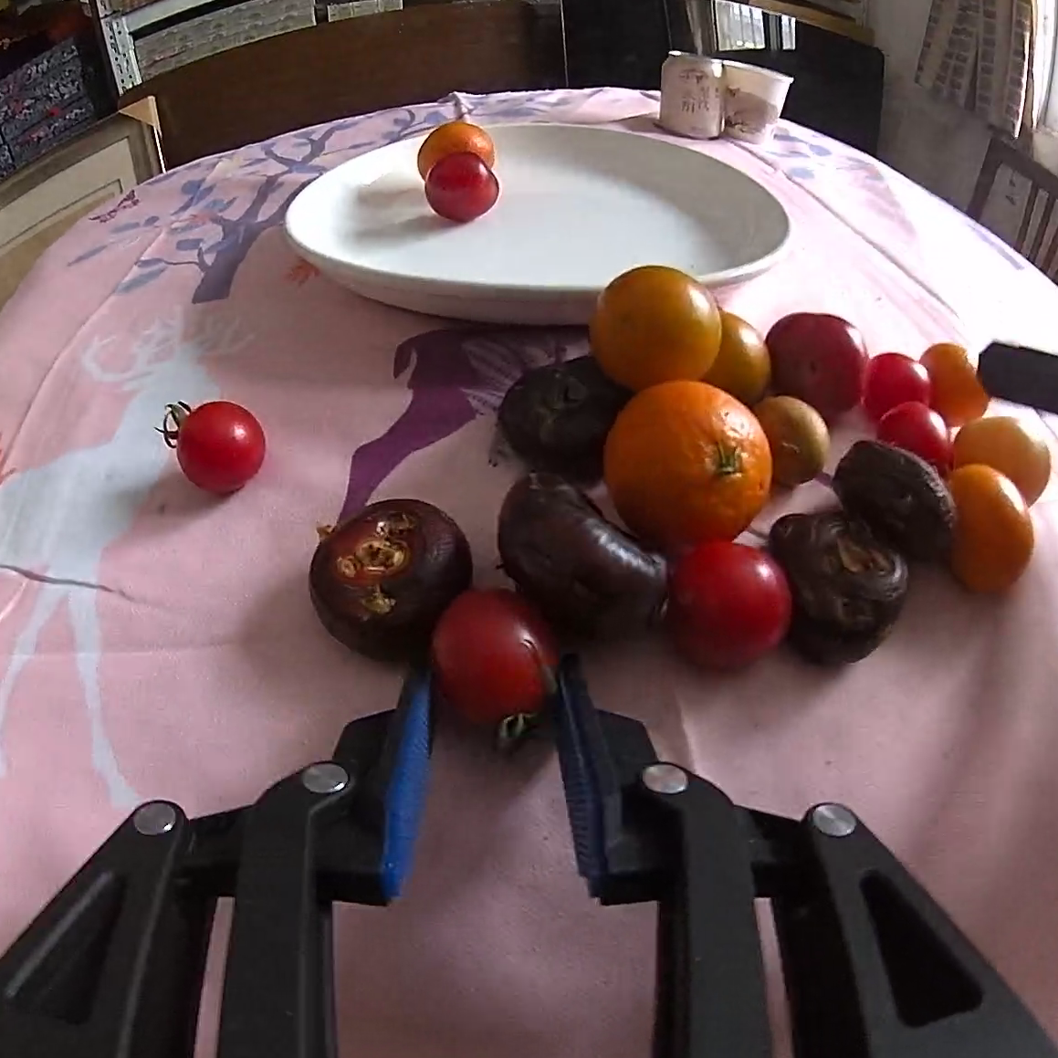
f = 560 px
Question: Suppose a robot labels objects in order along a horizontal pass, and the red plum gets an earlier label than the lone cherry tomato at <220, 444>. Did it start at the left or right?
Options: right | left
Answer: right

Question: If a background remover erased everything farther away than the nearer of the red plum and the red tomato at <494, 654>, would the red plum be erased?
Options: no | yes
Answer: yes

Question: Turn this photo 90° to the right: does the lone cherry tomato at <220, 444> end up below or above the red plum?
Options: below | above
Answer: above

Question: If you crop this photo a little at a time from the top edge, which of the red tomato at <494, 654> or the red plum gets cut off first?
Options: the red tomato | the red plum
Answer: the red plum

Question: Suppose a leash fixed at the camera lets a toy go as far as the red plum at most. Could the toy get to the red tomato at <494, 654>?
Options: yes | no
Answer: yes

